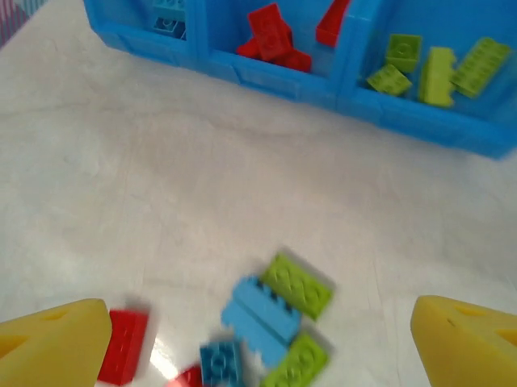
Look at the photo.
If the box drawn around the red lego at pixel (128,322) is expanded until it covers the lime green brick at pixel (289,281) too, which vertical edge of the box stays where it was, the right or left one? left
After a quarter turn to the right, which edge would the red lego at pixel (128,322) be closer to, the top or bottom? top
